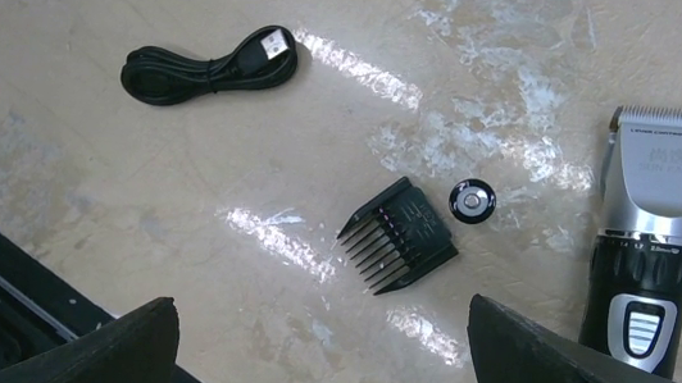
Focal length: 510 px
If the picture were flipped upside down, would the black guide comb be above the slim black hair clipper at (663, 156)?
[A] yes
[B] no
Answer: A
To push the slim black hair clipper toward the black guide comb, should I put my hand on the right or left side of the slim black hair clipper, as seen from the camera?
[A] right
[B] left
Answer: A
Using the usual image convention with the origin at the top-left corner, which has a greater row index: the black guide comb or the slim black hair clipper?
[A] the black guide comb
[B] the slim black hair clipper
Answer: A
Suppose a hand passes sideways just in front of the lens, blocking the slim black hair clipper earlier than the black guide comb. From which side, right or left, did it enter?
[A] right
[B] left
Answer: A
